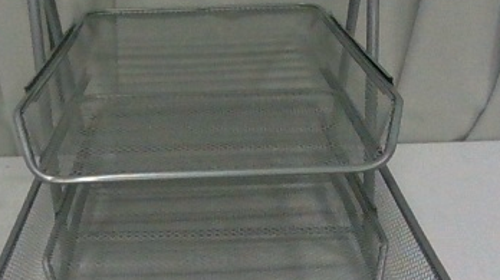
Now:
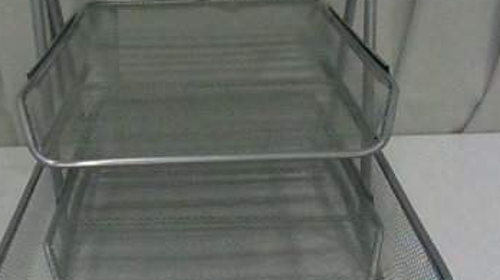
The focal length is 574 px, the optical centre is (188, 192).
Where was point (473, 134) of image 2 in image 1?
[476, 142]
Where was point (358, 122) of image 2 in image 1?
[361, 134]
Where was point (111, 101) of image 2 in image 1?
[111, 111]
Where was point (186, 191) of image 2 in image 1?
[187, 203]
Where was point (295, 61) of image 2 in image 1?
[296, 70]
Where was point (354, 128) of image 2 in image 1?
[357, 140]
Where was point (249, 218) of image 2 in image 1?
[251, 231]
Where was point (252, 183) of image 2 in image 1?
[253, 194]
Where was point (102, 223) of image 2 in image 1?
[102, 236]
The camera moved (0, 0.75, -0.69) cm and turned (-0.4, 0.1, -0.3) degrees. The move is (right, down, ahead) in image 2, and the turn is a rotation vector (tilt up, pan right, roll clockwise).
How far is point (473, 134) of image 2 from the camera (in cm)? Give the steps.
In image 1: (476, 142)
Lens distortion: small
Without the rotation = (476, 142) rotated by (0.4, -0.1, 0.3) degrees = (475, 140)
Shift in y = 140 - 134 = 6 px, too small to triangulate
Estimated depth: about 72.2 cm
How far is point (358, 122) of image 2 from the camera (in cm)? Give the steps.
In image 1: (361, 134)
Lens distortion: small
Without the rotation = (361, 134) rotated by (0.4, -0.1, 0.3) degrees = (360, 131)
Shift in y = 131 - 122 = 9 px, too small to triangulate
Estimated depth: about 44.5 cm
